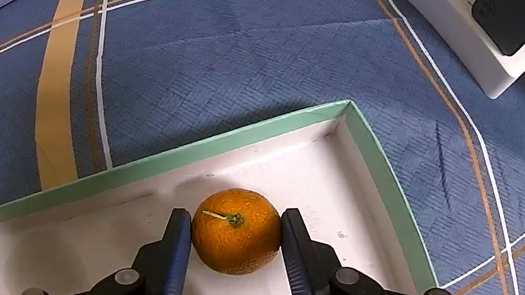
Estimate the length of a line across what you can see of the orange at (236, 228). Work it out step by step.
Actual size ≈ 3.3 cm
Endpoints: (234, 275), (238, 187)
Size in the image = sqrt((238 - 234)^2 + (275 - 187)^2) = 88 px
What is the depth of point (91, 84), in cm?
17.0
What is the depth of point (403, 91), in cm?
15.9
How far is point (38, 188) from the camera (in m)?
0.151
